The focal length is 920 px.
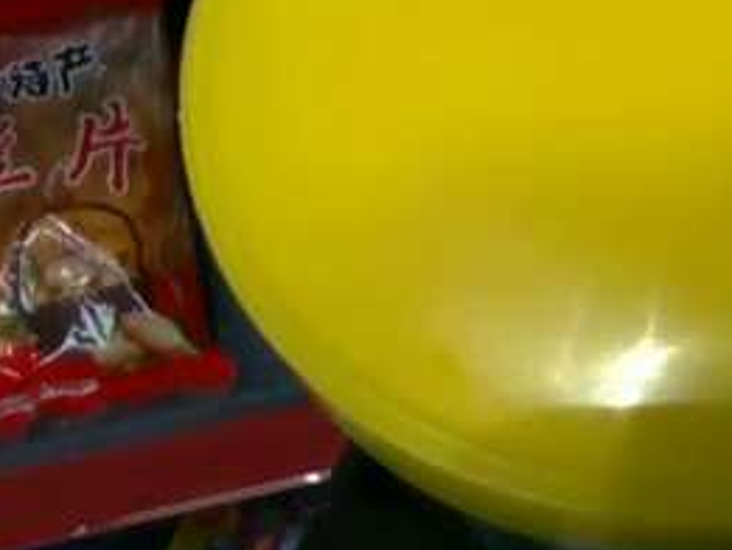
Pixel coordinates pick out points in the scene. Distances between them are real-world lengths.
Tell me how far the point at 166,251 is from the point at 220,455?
0.105 metres

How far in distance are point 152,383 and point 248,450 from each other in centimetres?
5.8

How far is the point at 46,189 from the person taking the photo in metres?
0.479

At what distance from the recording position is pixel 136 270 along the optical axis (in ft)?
1.518

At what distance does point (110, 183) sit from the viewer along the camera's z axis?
478mm

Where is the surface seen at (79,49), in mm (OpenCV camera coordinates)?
(-141, -115, 511)

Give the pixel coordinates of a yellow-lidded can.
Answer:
(694, 141)

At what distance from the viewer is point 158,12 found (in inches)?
20.82

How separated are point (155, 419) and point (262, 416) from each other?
52 millimetres

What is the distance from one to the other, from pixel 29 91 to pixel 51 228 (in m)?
0.083

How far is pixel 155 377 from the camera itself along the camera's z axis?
455 mm

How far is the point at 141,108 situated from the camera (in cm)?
49.7

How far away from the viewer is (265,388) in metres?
0.437

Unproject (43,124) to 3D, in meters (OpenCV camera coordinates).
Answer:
(-0.153, -0.074, 0.497)

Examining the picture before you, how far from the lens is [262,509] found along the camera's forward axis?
897mm
